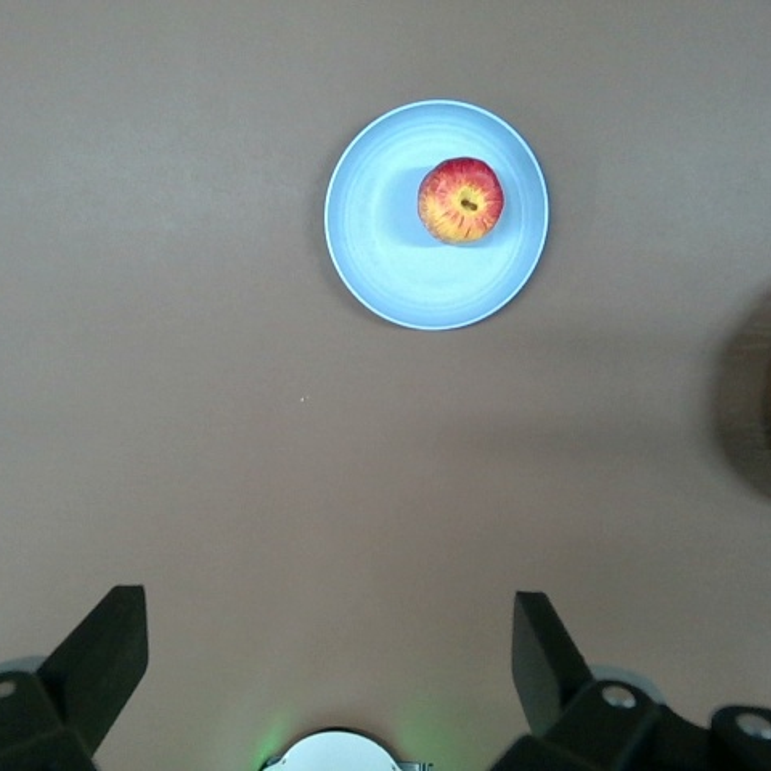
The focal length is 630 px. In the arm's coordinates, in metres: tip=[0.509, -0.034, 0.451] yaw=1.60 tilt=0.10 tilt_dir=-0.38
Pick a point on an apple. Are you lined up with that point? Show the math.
Apple: at (458, 193)
Spot straight below the gripper: (378, 370)
Error right in the picture: about 0.070 m
Error up in the picture: about 0.158 m
Picture right, in the arm's axes = (cos(yaw), sin(yaw)) = (cos(1.60), sin(1.60)) = (-0.029, 1.000)
Picture up, in the arm's axes = (-sin(yaw), cos(yaw)) = (-1.000, -0.029)
Move = error right * picture right + error up * picture up = 0.070 * (-0.029, 1.000) + 0.158 * (-1.000, -0.029) = (-0.160, 0.065) m
Goal = tip + move = (0.509, -0.034) + (-0.160, 0.065) = (0.349, 0.031) m
Length of the move = sqrt((-0.160)^2 + 0.065^2) = 0.173 m
Lined up (within 0.02 m)? 0.173 >= 0.02, so no
